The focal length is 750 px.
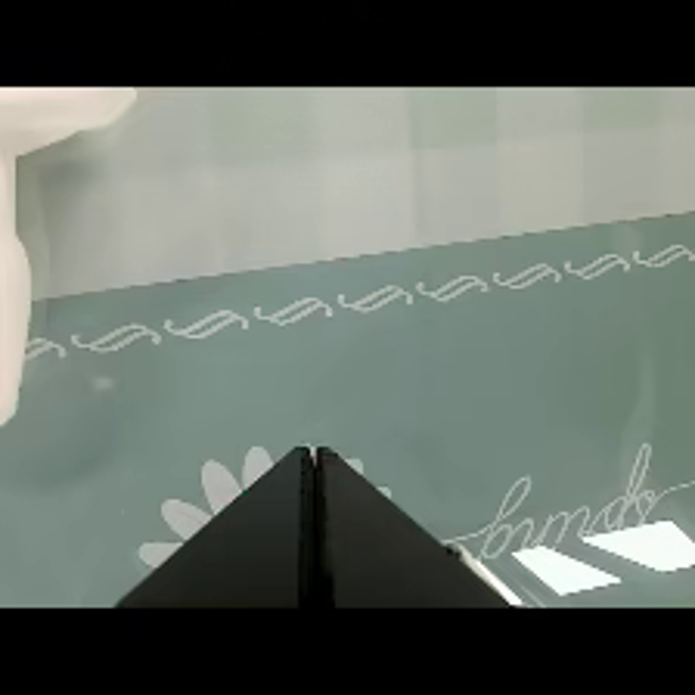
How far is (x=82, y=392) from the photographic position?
0.288 meters

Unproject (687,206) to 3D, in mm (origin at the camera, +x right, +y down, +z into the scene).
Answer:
(170, -72, 348)

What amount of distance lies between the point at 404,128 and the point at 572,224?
0.090m

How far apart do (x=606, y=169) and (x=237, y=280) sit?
0.570 ft

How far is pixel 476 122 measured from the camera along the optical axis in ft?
1.026

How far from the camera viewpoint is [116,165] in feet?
0.906

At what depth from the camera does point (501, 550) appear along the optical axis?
351 mm

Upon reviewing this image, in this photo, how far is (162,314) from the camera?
29.1 centimetres

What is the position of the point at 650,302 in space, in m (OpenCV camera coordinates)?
(0.154, -0.027, 0.352)

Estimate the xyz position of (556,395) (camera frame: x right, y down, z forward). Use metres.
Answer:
(0.108, 0.017, 0.346)

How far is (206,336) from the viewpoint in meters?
0.297

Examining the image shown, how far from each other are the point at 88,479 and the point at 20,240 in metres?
0.095

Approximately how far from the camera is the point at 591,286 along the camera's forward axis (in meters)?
0.342

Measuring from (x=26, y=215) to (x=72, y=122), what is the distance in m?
0.038

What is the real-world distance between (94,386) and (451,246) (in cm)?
15.8

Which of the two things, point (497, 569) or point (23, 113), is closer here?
point (23, 113)

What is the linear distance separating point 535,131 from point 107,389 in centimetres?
20.9

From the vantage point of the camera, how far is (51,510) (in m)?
0.292

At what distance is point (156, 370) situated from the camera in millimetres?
294
